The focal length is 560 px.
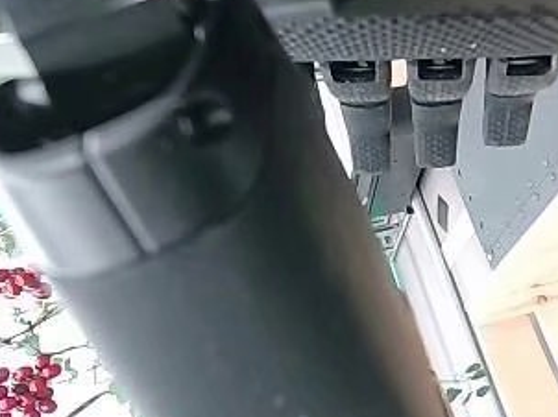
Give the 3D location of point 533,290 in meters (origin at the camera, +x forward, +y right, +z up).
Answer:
(0.491, 0.237, -0.076)

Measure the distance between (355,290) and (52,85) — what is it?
40 millimetres

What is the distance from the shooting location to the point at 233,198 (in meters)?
0.058

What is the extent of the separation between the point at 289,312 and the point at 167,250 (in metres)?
0.016

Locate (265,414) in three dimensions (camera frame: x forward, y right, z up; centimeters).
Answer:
(6.8, -0.2, -2.5)

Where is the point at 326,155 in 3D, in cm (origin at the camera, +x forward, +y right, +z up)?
(6.5, 0.6, 0.6)

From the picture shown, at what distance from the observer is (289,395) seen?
6.7 cm

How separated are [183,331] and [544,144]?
0.577 metres

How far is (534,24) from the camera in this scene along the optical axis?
2.96 inches

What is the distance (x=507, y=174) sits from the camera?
2.116ft

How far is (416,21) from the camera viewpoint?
7.5cm

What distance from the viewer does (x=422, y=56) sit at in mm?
91

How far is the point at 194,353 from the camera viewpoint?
6.5 centimetres

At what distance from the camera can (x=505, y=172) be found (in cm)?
64.9

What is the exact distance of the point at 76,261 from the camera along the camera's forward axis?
2.36 inches

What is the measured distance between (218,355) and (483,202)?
723 mm

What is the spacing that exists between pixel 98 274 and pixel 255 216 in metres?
0.017
